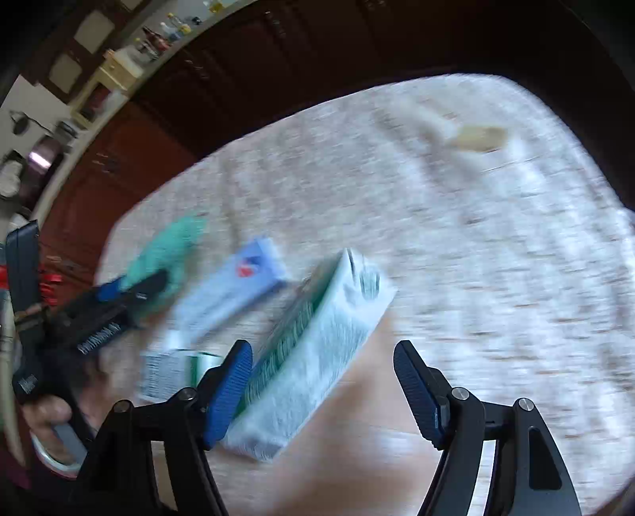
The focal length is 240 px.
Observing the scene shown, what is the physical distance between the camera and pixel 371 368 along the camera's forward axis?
0.14 metres

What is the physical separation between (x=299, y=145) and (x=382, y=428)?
26.9 centimetres

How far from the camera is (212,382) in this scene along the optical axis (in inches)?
3.13

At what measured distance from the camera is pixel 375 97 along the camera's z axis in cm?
22.4

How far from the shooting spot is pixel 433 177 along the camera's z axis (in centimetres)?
16.4

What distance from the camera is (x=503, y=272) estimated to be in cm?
12.4

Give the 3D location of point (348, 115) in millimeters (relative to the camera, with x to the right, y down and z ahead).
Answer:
(33, -187, 228)

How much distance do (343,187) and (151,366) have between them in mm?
242

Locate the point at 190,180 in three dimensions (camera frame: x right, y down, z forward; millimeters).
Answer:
(-197, -156, 314)

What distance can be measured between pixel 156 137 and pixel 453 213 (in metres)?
1.36

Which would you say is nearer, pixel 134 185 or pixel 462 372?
pixel 462 372

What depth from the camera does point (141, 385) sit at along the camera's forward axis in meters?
0.18

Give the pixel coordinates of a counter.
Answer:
(131, 83)

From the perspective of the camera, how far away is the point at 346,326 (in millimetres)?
126

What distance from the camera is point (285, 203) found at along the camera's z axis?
0.21 metres

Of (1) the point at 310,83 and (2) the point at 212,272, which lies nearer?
(2) the point at 212,272

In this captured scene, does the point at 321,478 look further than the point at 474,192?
No
